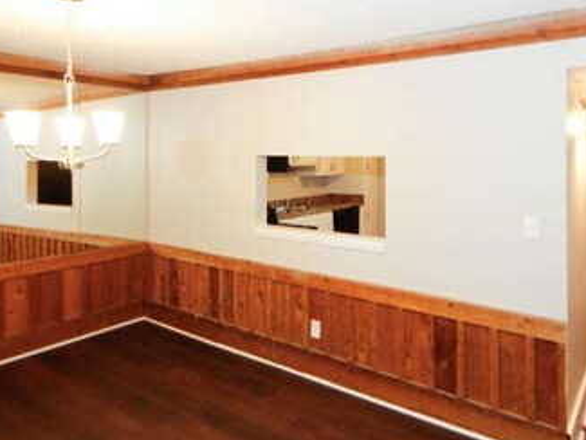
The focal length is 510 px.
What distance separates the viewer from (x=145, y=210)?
17.5 ft

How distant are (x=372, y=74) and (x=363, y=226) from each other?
3930 millimetres

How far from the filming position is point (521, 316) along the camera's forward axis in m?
2.76

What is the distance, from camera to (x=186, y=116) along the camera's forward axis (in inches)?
190

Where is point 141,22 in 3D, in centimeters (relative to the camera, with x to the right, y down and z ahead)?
(-85, -115, 309)

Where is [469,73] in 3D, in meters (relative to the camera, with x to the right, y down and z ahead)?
(1.06, -0.88, 2.90)

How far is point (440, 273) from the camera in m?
3.13

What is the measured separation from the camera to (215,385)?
384cm

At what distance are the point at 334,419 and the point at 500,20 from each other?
2619 mm

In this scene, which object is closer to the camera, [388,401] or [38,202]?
[388,401]

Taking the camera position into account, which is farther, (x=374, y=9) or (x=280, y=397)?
(x=280, y=397)

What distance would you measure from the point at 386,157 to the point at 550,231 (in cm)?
117

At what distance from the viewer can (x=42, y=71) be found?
4.44 m

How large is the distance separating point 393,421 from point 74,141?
245 cm

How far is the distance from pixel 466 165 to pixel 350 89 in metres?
1.03

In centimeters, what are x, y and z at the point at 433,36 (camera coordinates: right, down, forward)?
(87, -111, 299)

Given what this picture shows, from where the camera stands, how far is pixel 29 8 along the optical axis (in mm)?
2906

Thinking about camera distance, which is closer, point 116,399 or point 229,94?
point 116,399

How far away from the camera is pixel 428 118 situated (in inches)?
123

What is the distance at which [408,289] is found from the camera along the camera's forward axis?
330 centimetres

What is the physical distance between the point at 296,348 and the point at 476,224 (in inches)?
70.7

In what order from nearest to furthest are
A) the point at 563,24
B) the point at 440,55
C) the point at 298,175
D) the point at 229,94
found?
1. the point at 563,24
2. the point at 440,55
3. the point at 229,94
4. the point at 298,175

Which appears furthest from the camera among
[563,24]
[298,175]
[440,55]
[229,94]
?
[298,175]
